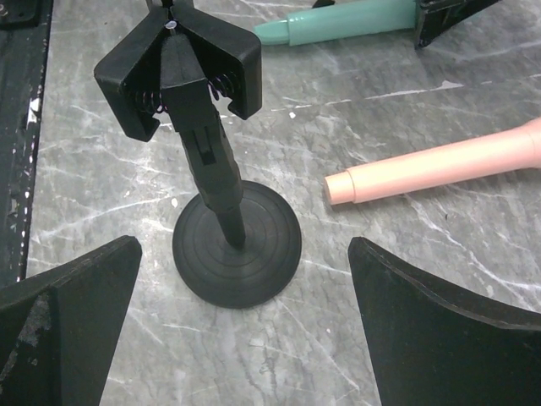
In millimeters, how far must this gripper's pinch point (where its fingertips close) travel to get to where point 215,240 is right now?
161

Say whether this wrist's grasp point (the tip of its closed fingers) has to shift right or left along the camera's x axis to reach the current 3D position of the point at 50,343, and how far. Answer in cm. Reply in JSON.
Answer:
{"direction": "left", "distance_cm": 4.1}

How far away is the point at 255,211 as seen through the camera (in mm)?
318

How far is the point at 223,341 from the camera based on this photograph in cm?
29.0

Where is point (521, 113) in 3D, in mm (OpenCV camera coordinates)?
(244, -87, 365)

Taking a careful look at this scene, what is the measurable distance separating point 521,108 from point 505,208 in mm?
111

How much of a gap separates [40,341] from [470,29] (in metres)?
0.474

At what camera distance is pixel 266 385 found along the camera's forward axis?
0.279m

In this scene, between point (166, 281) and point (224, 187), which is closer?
point (224, 187)

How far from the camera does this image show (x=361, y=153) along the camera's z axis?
34.9 cm

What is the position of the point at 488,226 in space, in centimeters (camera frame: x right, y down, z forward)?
(18.8, 2.0, 32.4)

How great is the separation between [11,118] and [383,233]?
0.384 meters

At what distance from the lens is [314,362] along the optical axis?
0.937 ft

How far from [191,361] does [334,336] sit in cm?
11.4

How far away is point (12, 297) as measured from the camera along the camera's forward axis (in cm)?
8.2

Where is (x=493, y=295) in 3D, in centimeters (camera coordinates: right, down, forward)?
(18.1, 7.5, 30.4)

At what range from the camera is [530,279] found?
30.8 centimetres

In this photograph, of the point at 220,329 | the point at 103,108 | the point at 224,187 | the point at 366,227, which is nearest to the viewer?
the point at 224,187

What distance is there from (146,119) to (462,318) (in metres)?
0.105

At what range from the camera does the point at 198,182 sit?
0.174 meters

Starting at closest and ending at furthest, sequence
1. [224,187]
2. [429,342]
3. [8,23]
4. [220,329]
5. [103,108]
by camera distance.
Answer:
1. [429,342]
2. [224,187]
3. [220,329]
4. [103,108]
5. [8,23]

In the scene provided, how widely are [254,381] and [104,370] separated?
0.187m

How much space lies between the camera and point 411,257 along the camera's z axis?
315 mm

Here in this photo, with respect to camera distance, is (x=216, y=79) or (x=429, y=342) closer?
(x=429, y=342)

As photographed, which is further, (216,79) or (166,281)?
(166,281)

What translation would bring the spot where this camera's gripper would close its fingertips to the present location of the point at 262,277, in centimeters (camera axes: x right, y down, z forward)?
(0.5, 4.2, 14.8)

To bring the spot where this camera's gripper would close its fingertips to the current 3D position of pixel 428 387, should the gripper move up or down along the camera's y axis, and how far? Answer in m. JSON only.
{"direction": "down", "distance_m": 0.024}
